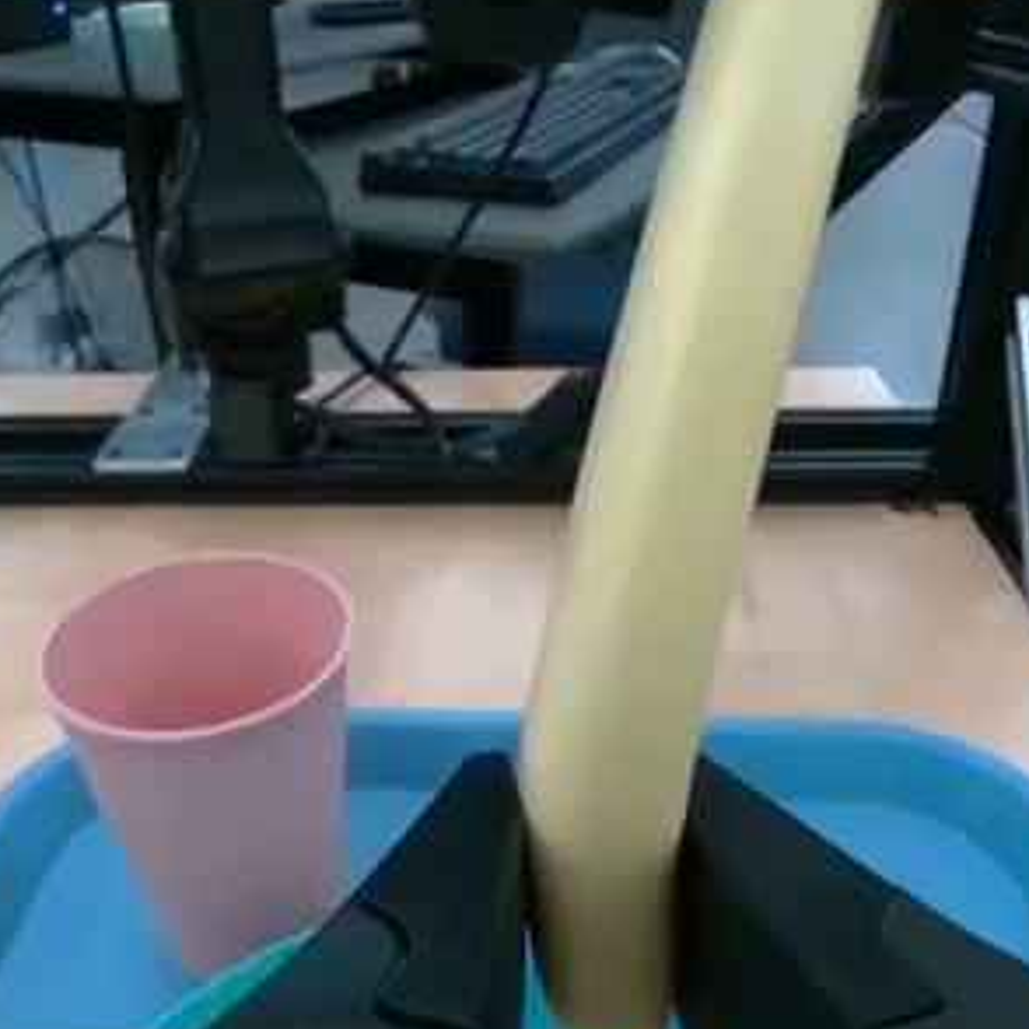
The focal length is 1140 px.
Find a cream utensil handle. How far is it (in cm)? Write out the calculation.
Pixel: (736, 211)
Edge pixels: (581, 471), (752, 507)
Size in the image = sqrt((752 - 581)^2 + (507 - 471)^2) = 175 px
True size: about 1.3 cm
Distance = focal length * true size / size in the image = 1140 * 1.3 / 175 = 8.5 cm
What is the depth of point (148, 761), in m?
0.27
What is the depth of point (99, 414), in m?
0.67
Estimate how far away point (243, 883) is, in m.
0.30
